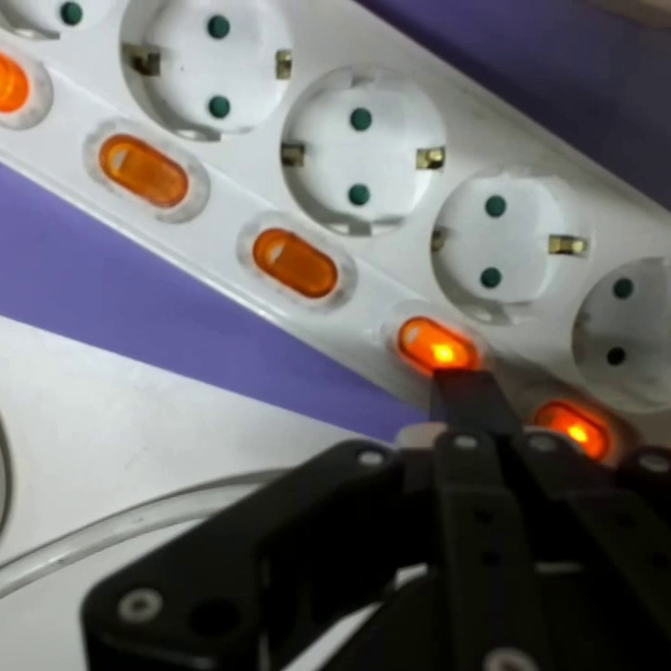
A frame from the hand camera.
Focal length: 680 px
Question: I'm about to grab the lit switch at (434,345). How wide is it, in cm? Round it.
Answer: about 1 cm

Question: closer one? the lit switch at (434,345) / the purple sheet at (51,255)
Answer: the lit switch

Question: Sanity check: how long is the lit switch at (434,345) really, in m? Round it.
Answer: about 0.02 m

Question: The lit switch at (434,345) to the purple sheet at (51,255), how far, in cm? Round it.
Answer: about 12 cm

